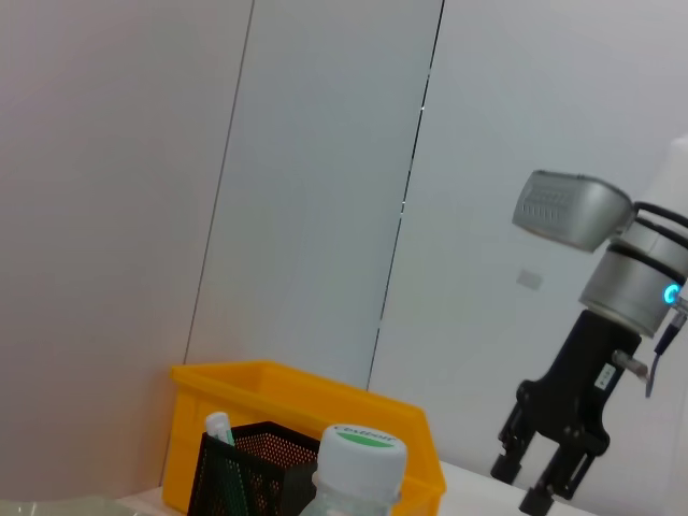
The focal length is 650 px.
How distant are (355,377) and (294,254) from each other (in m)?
0.27

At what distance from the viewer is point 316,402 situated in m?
0.65

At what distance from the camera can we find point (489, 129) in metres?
0.91

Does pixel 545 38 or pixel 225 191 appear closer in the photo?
pixel 225 191

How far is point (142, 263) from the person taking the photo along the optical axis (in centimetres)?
54.4

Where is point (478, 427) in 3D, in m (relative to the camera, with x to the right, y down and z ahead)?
(0.193, 0.226, 0.895)

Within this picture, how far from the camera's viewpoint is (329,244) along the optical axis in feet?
2.64

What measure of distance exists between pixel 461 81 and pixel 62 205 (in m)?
0.63

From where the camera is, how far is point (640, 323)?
0.43 metres

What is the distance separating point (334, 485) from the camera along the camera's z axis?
23.4cm

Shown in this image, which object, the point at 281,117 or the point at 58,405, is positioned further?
the point at 281,117

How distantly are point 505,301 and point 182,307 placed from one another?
0.47 metres

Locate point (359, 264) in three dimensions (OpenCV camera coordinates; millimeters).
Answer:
(31, 5, 881)

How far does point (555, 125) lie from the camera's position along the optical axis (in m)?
0.88

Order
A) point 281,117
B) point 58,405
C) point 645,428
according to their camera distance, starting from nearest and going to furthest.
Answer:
point 58,405, point 281,117, point 645,428

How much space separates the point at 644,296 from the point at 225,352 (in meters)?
0.40

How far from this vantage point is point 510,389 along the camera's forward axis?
88.0cm

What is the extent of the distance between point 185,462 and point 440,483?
0.724ft

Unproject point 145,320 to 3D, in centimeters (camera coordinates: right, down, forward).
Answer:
(-16.2, 5.1, 55.9)

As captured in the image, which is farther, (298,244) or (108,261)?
(298,244)

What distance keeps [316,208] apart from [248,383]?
0.730ft

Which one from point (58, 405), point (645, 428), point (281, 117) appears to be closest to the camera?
point (58, 405)

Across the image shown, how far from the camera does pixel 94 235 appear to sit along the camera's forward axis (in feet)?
1.63
